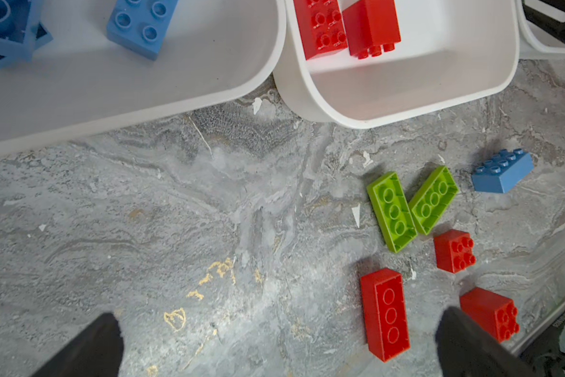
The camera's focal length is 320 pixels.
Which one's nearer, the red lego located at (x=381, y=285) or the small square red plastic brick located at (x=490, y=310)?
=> red lego
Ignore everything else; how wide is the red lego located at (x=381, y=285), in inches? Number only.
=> 1.5
